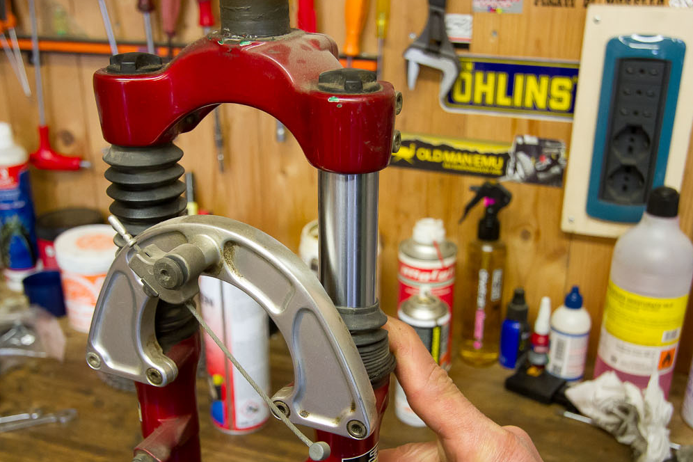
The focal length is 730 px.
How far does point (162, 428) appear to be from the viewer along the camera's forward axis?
20.8 inches

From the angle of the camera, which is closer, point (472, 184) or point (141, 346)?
point (141, 346)

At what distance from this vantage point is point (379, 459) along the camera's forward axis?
656 mm

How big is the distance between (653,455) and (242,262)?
60cm

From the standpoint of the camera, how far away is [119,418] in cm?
94

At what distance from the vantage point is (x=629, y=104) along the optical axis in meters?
0.91

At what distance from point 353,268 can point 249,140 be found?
0.71 m

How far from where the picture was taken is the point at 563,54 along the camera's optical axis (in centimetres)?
94

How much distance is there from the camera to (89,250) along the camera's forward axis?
42.1 inches

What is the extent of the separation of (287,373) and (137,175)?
0.59m

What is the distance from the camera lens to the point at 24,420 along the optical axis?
93 centimetres

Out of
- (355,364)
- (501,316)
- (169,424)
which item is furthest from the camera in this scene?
(501,316)

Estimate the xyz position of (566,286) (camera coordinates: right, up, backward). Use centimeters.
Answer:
(31, -8, -103)

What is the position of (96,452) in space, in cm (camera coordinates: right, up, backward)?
(-30, -27, -87)

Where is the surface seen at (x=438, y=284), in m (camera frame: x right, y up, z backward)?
(0.12, -0.07, -0.95)

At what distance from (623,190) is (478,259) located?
0.21m

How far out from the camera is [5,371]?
1.03 meters

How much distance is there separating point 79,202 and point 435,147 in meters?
0.66

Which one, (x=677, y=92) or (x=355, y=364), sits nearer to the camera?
(x=355, y=364)

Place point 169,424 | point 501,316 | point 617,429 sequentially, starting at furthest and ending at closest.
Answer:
point 501,316
point 617,429
point 169,424

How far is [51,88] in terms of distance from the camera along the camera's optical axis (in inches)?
48.9

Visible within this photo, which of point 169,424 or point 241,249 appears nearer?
point 241,249

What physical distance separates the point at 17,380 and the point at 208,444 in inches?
12.6
